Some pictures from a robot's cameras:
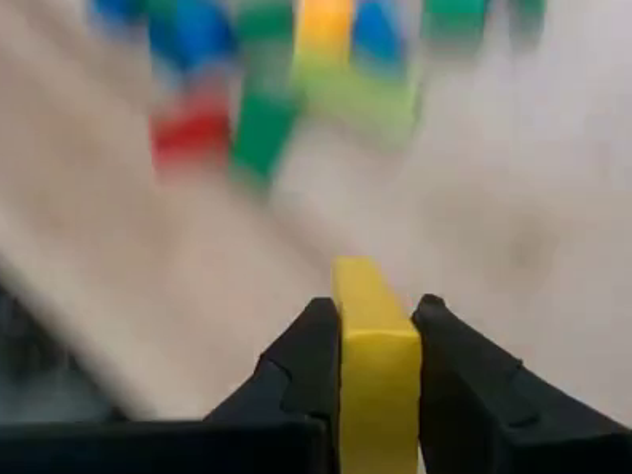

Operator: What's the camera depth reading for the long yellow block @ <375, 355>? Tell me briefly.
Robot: Around 8.3 centimeters.
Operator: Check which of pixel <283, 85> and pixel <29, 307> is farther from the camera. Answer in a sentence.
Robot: It's pixel <29, 307>.
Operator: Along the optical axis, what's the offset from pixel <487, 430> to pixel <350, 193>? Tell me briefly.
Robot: 23.8 centimeters farther.
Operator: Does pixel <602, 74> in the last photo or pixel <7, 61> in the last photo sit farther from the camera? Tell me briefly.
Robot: Pixel <7, 61> in the last photo, I'd say.
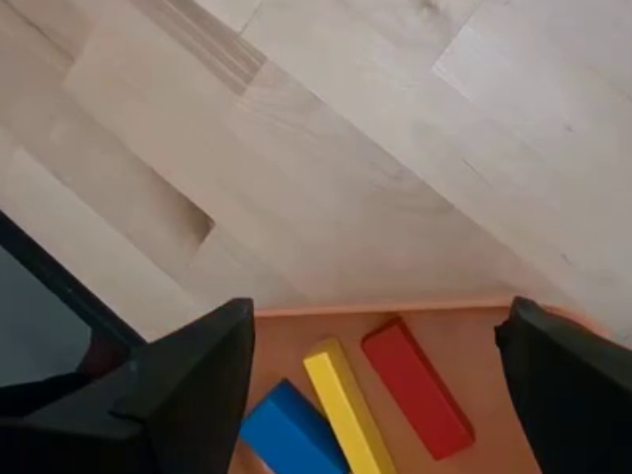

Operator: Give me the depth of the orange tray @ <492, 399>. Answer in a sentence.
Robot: The orange tray @ <492, 399> sits about 28.1 centimeters away.
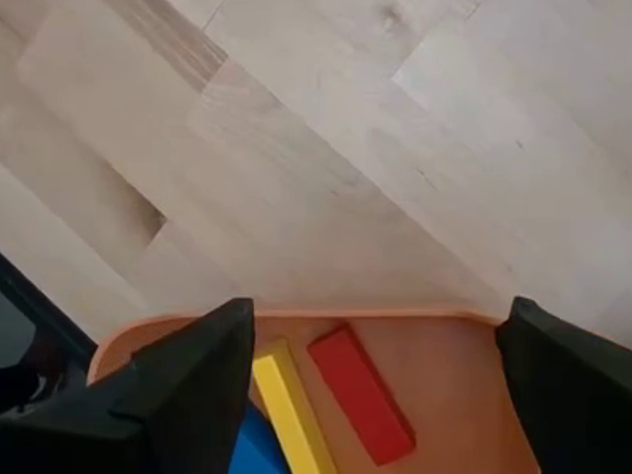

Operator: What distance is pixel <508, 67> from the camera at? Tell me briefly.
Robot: Approximately 26.1 centimeters.
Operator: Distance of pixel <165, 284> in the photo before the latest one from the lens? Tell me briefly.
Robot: About 32.5 centimeters from the camera.
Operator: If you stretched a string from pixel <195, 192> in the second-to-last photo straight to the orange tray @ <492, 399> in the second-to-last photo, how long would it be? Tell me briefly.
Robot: Looks like 20.7 centimeters.
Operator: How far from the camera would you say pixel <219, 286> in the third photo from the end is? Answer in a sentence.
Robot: It's about 33.7 centimeters away.
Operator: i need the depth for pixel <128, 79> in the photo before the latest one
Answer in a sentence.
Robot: I'd estimate 31.1 centimeters.
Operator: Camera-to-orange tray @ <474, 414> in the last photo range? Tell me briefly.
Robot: Around 28.3 centimeters.
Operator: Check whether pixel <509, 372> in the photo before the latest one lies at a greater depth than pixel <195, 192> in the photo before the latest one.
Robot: no
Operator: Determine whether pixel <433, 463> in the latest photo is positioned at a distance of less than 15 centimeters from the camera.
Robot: no
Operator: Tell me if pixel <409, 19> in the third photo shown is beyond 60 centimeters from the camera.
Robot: no
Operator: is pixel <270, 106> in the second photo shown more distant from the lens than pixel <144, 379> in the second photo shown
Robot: yes
